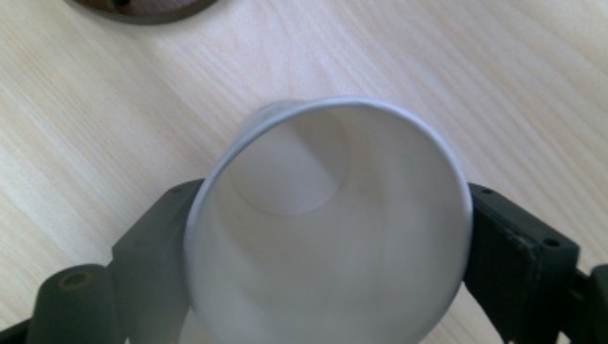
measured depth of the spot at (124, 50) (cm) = 15.9
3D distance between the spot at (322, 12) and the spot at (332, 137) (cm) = 5.8
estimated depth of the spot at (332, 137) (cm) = 16.4
